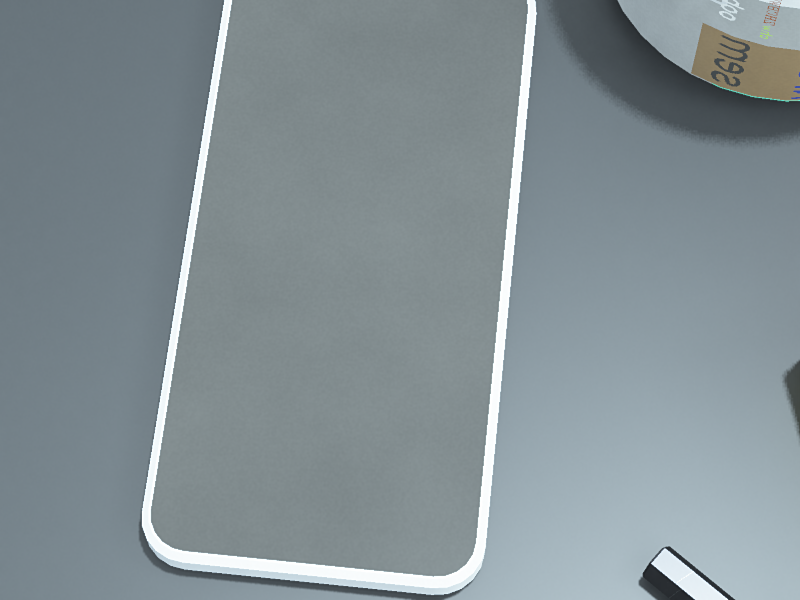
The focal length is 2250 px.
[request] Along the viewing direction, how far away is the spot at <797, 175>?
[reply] 518 mm
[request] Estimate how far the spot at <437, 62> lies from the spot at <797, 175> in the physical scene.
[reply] 87 mm
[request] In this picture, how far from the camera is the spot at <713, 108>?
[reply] 525 mm
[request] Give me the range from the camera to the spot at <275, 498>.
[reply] 478 mm
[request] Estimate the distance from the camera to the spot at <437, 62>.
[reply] 521 mm
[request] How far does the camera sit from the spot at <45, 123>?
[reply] 524 mm
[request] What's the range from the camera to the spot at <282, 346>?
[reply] 492 mm
